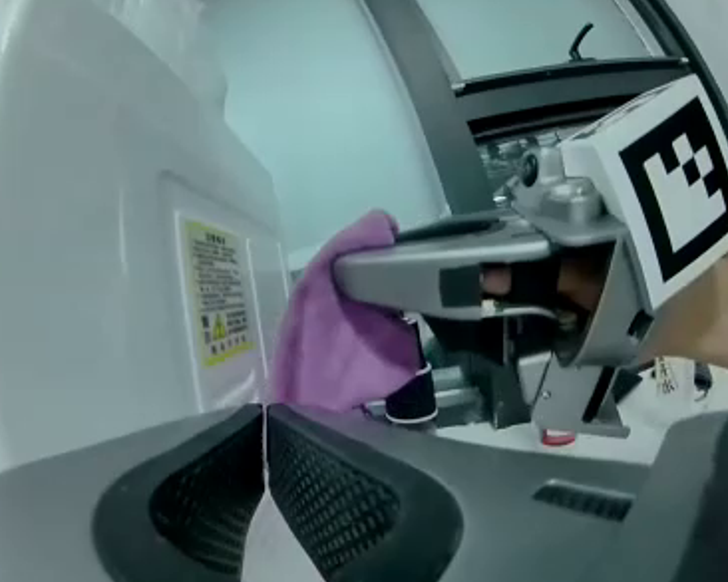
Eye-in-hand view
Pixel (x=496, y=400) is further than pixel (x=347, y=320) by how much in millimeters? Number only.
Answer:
431
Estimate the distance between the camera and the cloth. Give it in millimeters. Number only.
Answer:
164
